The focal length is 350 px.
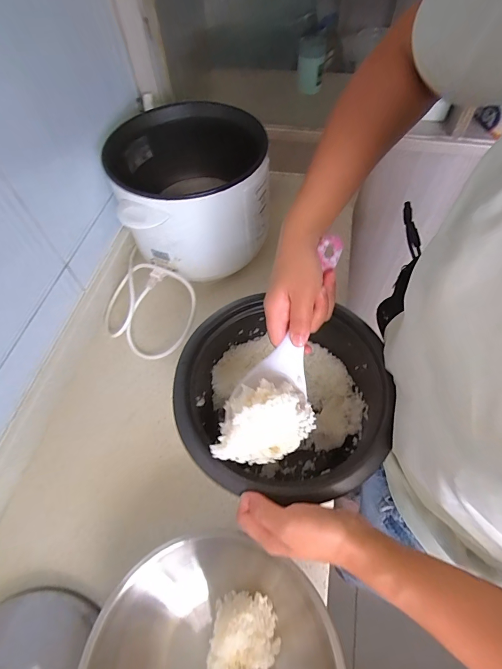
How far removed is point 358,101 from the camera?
0.998 feet

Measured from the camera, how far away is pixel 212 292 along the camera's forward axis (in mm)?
593

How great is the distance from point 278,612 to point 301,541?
0.525 feet

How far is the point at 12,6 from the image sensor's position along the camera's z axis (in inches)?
14.80

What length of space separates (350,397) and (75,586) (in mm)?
383

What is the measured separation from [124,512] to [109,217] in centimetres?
44.2

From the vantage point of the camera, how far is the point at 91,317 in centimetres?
53.2

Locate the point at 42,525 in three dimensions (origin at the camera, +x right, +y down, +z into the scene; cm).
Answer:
(-24.1, 21.9, 40.2)

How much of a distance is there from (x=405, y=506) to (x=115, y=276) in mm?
522

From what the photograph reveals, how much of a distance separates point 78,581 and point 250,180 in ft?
1.69

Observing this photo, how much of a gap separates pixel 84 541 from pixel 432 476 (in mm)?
379

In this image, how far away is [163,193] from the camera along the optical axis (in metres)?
0.60

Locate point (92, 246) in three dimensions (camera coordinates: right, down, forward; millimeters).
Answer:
(-264, -147, 573)

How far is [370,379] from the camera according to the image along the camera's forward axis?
0.40m

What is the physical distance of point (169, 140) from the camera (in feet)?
1.93

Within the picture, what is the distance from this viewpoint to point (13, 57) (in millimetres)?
450

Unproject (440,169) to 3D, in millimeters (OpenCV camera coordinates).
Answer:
(335, -292, 611)

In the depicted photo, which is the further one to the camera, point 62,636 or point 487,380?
point 62,636

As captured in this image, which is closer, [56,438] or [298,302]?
[298,302]

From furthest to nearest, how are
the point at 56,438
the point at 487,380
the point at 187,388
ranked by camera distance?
the point at 56,438, the point at 187,388, the point at 487,380

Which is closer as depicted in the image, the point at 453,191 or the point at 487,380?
the point at 487,380

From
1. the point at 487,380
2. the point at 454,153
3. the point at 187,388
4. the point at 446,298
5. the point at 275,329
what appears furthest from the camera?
the point at 454,153

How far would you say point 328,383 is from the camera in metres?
0.48
